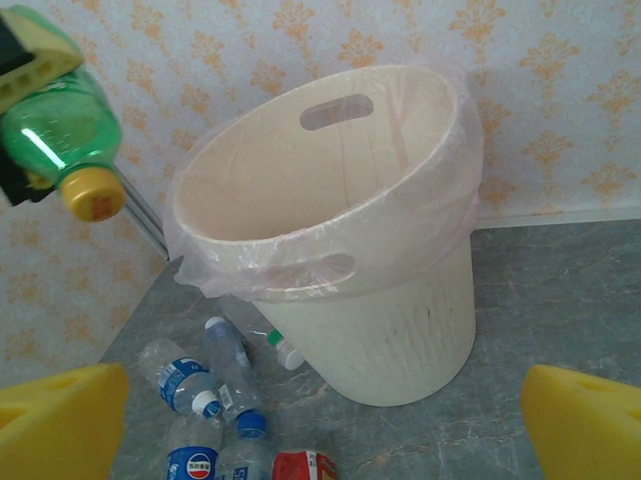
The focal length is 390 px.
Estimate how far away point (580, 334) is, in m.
0.43
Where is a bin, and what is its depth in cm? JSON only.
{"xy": [324, 209], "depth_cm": 52.6}
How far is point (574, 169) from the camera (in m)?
0.53
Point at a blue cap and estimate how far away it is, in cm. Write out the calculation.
Pixel: (252, 424)
Endpoints: (237, 424), (265, 424)
Span in pixels = 265 - 237 = 28 px
Real span ≈ 3.3 cm
Distance = focal length * real span / span in pixels = 390 * 3.3 / 28 = 46.0 cm
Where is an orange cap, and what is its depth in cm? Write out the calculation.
Pixel: (92, 192)
Endpoints: (80, 169), (105, 219)
Span in pixels = sqrt((105 - 80)^2 + (219 - 169)^2) = 56 px
Real span ≈ 3.0 cm
Distance = focal length * real span / span in pixels = 390 * 3.0 / 56 = 20.9 cm
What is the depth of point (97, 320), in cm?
77.7
